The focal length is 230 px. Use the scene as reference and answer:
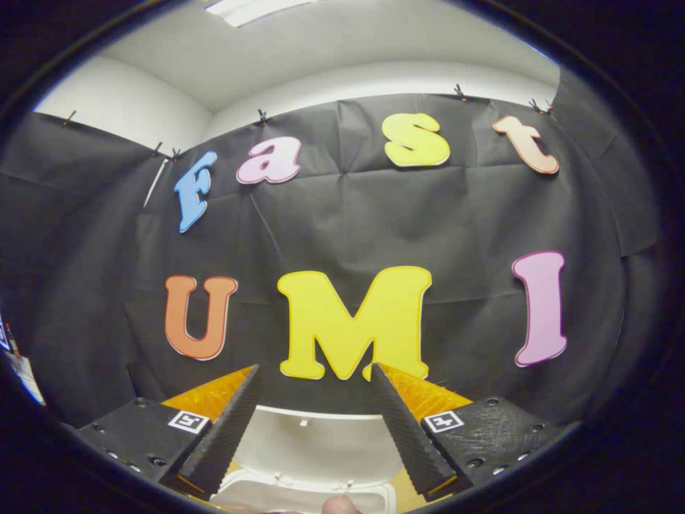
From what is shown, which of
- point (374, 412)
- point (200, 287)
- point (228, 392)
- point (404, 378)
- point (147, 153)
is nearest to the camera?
point (228, 392)

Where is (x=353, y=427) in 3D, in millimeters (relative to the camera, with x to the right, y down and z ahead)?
(40, 447, 391)

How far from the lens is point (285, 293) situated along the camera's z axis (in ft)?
1.68

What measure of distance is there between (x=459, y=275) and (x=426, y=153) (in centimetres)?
38.3

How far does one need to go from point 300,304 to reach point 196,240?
442mm

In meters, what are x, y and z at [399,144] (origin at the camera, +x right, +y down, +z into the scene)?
(0.173, -0.366, 0.572)

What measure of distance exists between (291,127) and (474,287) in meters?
0.83

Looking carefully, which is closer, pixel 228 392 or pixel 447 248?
pixel 228 392

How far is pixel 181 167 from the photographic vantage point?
32.17 inches

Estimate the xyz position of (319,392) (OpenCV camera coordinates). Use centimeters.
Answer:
(-4.5, 35.1, 43.4)

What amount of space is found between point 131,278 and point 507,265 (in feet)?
4.17

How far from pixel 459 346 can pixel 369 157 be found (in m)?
0.58

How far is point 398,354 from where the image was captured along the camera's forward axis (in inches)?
16.84

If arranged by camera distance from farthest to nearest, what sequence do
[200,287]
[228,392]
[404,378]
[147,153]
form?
1. [147,153]
2. [200,287]
3. [404,378]
4. [228,392]

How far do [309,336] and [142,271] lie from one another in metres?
0.75

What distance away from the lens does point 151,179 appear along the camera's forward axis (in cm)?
80.6

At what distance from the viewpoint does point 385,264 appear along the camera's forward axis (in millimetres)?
489

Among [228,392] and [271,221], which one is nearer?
[228,392]

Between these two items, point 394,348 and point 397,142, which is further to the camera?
point 397,142

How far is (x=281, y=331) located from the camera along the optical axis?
0.49 metres

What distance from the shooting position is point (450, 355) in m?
0.40

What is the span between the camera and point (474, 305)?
0.42m

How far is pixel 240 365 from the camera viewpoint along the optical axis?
0.49m
